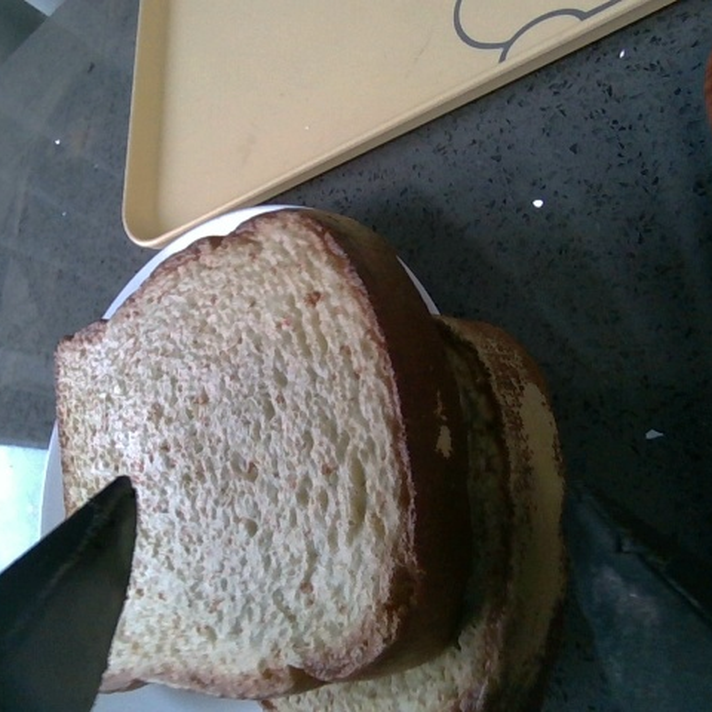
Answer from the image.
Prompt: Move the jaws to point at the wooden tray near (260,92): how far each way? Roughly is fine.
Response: Left by 3 centimetres, up by 4 centimetres

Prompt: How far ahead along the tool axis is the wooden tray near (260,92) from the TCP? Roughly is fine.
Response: 22 centimetres

